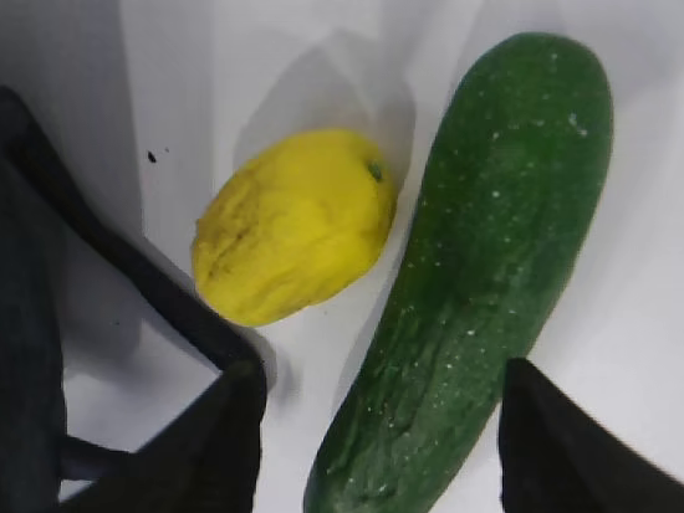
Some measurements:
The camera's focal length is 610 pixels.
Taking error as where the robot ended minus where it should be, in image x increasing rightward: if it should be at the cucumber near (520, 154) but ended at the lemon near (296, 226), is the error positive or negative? negative
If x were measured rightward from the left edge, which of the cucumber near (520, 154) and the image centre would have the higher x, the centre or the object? the object
